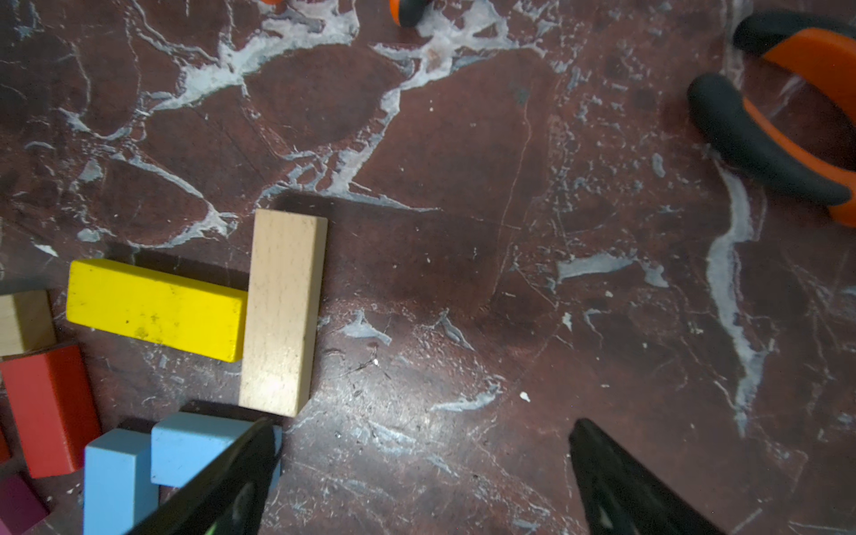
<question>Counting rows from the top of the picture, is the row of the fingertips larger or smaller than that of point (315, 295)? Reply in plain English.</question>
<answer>The row number is larger for the fingertips.</answer>
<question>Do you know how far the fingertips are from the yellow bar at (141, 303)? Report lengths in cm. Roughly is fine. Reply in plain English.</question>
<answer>It measures 15 cm.</answer>
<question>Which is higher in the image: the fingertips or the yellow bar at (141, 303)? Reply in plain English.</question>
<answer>The yellow bar at (141, 303) is higher in the image.</answer>
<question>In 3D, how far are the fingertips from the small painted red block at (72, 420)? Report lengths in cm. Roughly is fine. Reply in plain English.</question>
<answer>Looks like 20 cm.</answer>
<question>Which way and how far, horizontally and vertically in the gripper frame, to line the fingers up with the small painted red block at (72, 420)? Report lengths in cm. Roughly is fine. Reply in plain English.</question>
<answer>Move the gripper 19 cm to the left and 5 cm down.</answer>
